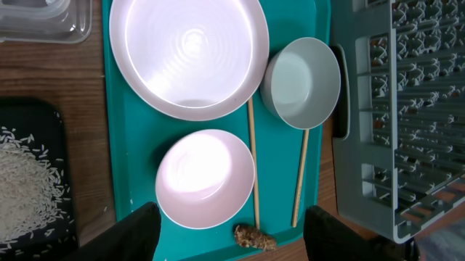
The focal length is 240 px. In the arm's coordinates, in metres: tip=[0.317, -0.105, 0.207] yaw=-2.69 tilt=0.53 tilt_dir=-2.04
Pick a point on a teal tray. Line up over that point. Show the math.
Teal tray: pixel (146, 131)
Going straight down, the gripper lands at: (159, 135)
Offset right in the picture ~ -0.014 m
Offset up in the picture ~ 0.005 m
Picture right, in the arm's axes = (cos(yaw), sin(yaw)) = (cos(-2.69), sin(-2.69)) = (-0.900, -0.436)
Picture up, in the arm's axes = (-sin(yaw), cos(yaw)) = (0.436, -0.900)
Move = offset right * picture right + offset up * picture up = -0.014 * (-0.900, -0.436) + 0.005 * (0.436, -0.900) = (0.015, 0.002) m
Goal = tip + move = (0.317, -0.105) + (0.015, 0.002) = (0.332, -0.103) m
Distance to move = sqrt(0.015**2 + 0.002**2) = 0.015 m
Lined up to begin with (within 0.02 m)? 0.015 < 0.02, so yes
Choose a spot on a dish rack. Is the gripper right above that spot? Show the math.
Dish rack: pixel (375, 156)
Going straight down, the gripper lands at: (159, 135)
Offset right in the picture ~ 0.299 m
Offset up in the picture ~ -0.041 m
Picture right, in the arm's axes = (cos(yaw), sin(yaw)) = (cos(-2.69), sin(-2.69)) = (-0.900, -0.436)
Picture up, in the arm's axes = (-sin(yaw), cos(yaw)) = (0.436, -0.900)
Move = offset right * picture right + offset up * picture up = 0.299 * (-0.900, -0.436) + (-0.041) * (0.436, -0.900) = (-0.287, -0.093) m
Goal = tip + move = (0.317, -0.105) + (-0.287, -0.093) = (0.030, -0.198) m
Distance to move = sqrt((-0.287)**2 + (-0.093)**2) = 0.302 m
Lined up (within 0.02 m)? 0.302 >= 0.02, so no
